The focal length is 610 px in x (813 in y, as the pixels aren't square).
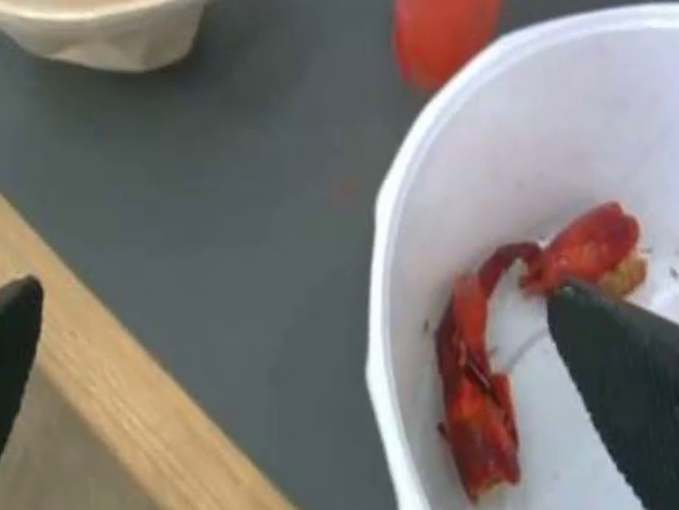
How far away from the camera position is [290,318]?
0.306 m

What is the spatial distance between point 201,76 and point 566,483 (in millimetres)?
266

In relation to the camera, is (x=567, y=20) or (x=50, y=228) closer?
(x=567, y=20)

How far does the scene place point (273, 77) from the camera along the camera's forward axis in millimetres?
382

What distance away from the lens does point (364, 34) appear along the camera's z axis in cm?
40.1

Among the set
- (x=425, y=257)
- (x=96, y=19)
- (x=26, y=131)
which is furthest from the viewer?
(x=26, y=131)

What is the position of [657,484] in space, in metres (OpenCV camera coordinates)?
(0.048, 0.027, 0.100)

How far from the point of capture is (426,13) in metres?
0.342

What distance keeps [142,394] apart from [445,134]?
16.6 centimetres

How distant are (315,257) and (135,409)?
0.110 meters

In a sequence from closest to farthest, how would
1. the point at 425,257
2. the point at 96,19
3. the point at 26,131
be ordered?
the point at 425,257 → the point at 96,19 → the point at 26,131

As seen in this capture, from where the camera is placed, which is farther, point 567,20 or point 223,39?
point 223,39

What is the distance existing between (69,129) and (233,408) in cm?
18.0

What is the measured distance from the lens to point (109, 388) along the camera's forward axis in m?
0.286

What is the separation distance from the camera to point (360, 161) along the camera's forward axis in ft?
1.160

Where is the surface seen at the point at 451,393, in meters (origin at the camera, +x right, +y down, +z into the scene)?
(0.048, 0.046, 0.273)

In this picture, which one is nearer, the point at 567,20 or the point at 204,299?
the point at 567,20

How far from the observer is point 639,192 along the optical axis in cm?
30.5

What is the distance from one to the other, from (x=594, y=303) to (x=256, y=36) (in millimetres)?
322

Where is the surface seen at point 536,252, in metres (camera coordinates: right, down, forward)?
(0.092, 0.000, 0.306)

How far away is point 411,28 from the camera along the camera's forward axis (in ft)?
1.168

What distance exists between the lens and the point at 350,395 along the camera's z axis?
0.289 metres

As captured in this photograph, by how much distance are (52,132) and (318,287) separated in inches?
7.30
